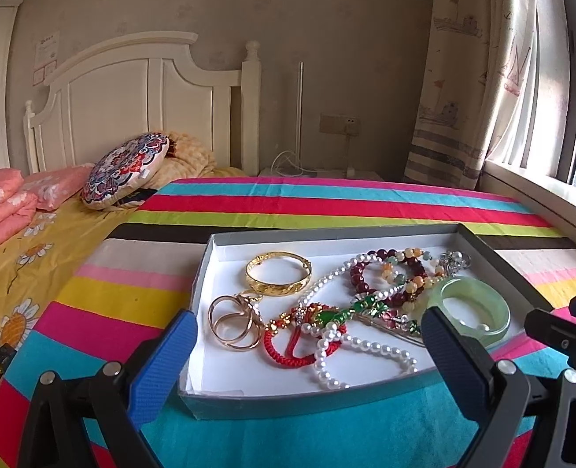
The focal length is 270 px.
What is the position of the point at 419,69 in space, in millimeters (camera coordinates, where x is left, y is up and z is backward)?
(-565, 731, -938)

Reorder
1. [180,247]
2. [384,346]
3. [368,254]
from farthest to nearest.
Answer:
[180,247] → [368,254] → [384,346]

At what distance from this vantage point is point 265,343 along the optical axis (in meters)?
0.17

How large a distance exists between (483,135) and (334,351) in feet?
2.37

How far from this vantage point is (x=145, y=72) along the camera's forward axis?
3.103 feet

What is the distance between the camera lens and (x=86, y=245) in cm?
58.6

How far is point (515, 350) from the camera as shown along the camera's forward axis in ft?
0.50

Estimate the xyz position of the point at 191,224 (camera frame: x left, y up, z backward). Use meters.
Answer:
(0.130, 0.013, -0.350)

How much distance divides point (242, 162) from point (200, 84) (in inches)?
15.70

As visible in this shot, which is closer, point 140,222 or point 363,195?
point 140,222

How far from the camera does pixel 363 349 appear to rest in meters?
0.17

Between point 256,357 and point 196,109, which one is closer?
point 256,357

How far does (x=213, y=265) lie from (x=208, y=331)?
73 mm

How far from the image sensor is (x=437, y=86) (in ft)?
2.40

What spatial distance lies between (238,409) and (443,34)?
112.5cm

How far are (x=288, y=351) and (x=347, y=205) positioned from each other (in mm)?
284

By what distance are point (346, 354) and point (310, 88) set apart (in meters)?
1.09

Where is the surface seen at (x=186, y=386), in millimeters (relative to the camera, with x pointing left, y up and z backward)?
(54, -79, -119)

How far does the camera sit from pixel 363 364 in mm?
164

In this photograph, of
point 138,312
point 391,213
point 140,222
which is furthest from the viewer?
point 391,213

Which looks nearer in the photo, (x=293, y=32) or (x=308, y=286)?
(x=308, y=286)

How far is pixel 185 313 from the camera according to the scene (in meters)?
0.10

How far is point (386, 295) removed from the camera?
7.91 inches
